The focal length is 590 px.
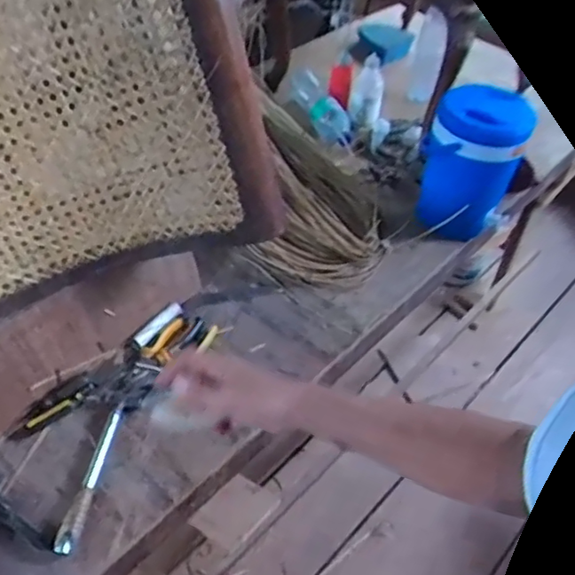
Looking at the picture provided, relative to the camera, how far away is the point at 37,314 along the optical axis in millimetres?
821

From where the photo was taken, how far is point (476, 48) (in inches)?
52.56

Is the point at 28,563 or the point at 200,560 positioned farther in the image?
the point at 200,560

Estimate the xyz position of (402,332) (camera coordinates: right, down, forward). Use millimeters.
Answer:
(360, 140, 1832)

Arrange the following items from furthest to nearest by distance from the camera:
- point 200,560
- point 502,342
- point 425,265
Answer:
point 502,342
point 200,560
point 425,265

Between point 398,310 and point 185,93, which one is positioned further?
point 398,310

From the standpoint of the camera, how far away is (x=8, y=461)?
80.8 centimetres

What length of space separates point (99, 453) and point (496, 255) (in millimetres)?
1423

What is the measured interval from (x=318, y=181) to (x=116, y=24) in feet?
1.899

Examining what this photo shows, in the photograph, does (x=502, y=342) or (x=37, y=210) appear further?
(x=502, y=342)

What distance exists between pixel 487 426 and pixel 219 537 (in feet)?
3.077

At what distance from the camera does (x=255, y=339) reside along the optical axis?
0.964 meters

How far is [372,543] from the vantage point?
1417 millimetres

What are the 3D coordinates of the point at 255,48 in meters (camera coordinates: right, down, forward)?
(-0.083, -0.611, 1.496)

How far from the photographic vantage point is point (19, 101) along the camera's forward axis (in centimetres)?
68.4

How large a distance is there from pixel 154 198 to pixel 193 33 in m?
0.216

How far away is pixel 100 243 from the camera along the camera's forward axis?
810 millimetres

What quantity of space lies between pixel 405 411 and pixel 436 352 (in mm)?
1184

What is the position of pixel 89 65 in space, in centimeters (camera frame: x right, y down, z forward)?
(-22.9, -25.6, 67.5)

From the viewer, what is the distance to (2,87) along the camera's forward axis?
673mm

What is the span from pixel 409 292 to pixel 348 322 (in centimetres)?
14.9

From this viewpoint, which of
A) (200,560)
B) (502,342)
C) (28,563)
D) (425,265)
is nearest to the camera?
(28,563)

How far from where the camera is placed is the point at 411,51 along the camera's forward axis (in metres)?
1.688
